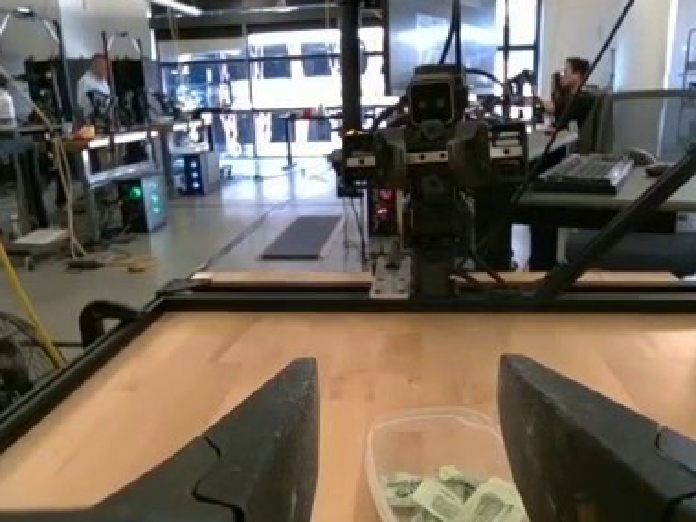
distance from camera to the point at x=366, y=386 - 0.58 meters
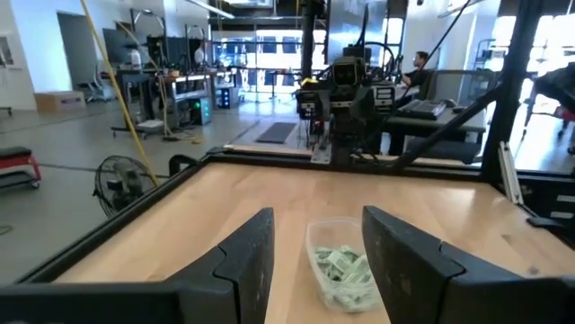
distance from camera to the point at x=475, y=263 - 0.06 meters
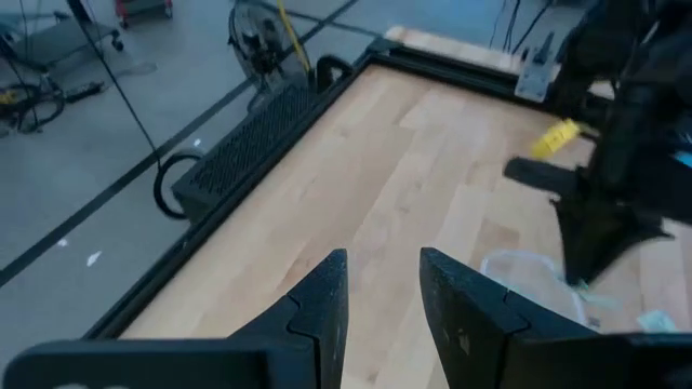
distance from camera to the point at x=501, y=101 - 0.64 meters
